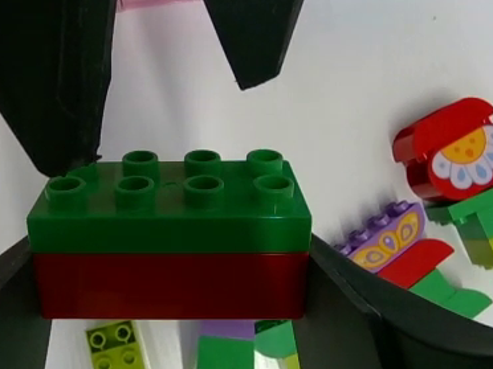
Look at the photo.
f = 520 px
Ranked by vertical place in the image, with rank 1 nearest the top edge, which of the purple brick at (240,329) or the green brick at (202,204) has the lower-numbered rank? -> The green brick.
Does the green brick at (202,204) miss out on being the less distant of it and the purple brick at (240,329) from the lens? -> No.
